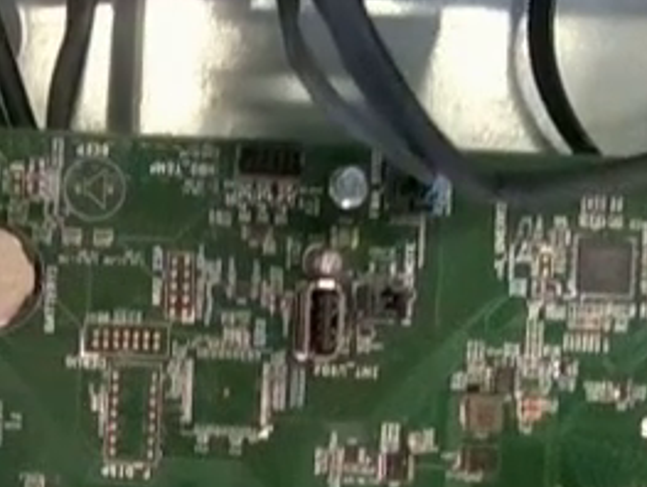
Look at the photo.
the spot at (x=616, y=97) observed depth (millimetres):
224
the spot at (x=77, y=217) observed depth (millimetres):
191
the spot at (x=547, y=239) observed depth (millimetres):
205
the spot at (x=274, y=45) observed depth (millimetres):
214
the spot at (x=6, y=23) observed depth (millimetres):
207
the spot at (x=261, y=478) observed depth (millimetres):
192
line length the spot at (x=6, y=23) to the spot at (x=261, y=478) (millimetres):
111
